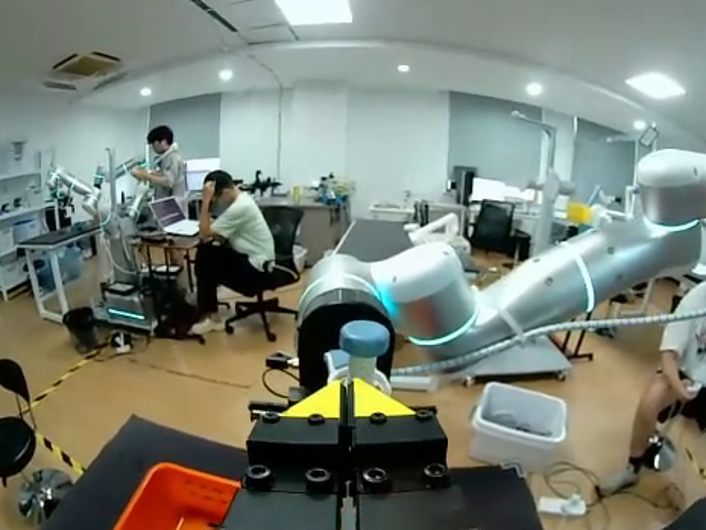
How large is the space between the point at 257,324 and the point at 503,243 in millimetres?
2707

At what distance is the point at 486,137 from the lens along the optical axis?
4.552 meters

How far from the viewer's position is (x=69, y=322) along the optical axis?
161.7 cm

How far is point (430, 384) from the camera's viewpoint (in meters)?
1.708

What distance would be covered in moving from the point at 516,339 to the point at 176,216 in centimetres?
246.4

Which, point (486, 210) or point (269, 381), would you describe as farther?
point (486, 210)

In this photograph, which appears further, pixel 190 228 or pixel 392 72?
pixel 392 72

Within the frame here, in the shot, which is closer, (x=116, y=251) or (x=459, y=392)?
(x=459, y=392)

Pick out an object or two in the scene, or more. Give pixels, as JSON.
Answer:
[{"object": "button", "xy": [365, 336]}]

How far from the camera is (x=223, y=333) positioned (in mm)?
2212

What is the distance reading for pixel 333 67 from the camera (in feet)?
11.752

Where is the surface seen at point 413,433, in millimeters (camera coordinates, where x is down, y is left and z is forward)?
(48, -18, 82)

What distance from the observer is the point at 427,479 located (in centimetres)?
7.0

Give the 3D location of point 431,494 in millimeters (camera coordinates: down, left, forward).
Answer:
(59, -21, 66)

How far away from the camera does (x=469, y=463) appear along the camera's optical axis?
3.882ft

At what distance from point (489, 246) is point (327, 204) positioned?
1.903 metres

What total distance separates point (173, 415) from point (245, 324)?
1.066 m

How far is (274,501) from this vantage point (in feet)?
0.209
